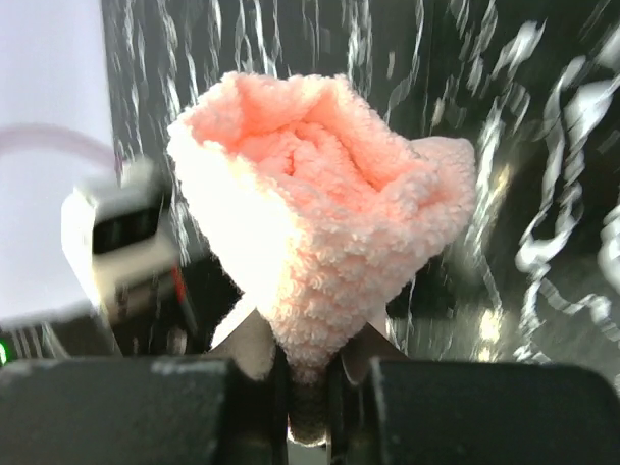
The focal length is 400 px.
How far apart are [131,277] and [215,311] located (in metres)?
0.054

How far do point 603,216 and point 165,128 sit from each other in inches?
19.02

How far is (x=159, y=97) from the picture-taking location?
0.523 metres

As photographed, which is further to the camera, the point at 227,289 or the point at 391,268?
the point at 227,289

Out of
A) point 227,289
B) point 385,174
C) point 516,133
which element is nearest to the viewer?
point 385,174

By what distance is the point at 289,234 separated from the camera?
0.257 ft

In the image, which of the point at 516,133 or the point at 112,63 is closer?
the point at 516,133

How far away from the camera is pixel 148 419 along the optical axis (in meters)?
0.031

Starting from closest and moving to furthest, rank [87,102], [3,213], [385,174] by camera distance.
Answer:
1. [385,174]
2. [3,213]
3. [87,102]

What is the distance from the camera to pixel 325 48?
1.005 feet

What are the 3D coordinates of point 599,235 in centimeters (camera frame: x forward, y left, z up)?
(19.4, -14.3, -0.1)

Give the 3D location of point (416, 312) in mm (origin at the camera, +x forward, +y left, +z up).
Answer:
(279, -75, -56)

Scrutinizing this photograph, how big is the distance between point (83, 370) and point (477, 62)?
9.77 inches

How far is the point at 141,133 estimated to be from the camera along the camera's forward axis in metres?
0.580

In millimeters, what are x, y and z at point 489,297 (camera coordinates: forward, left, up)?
(238, -108, -39)

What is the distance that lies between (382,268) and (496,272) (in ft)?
0.584

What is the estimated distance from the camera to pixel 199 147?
87 mm

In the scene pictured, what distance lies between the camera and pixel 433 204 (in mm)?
93

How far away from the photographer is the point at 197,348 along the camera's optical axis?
235 millimetres

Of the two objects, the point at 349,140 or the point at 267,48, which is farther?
the point at 267,48

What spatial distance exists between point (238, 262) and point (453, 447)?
6.8 cm

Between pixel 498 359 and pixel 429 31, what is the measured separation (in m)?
0.205

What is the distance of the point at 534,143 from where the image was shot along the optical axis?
0.687ft
